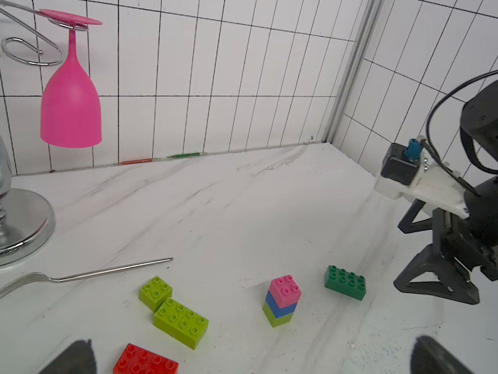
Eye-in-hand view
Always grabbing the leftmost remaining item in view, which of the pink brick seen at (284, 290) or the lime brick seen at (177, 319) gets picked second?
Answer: The pink brick
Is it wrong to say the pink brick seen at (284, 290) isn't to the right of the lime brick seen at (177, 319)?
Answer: Yes
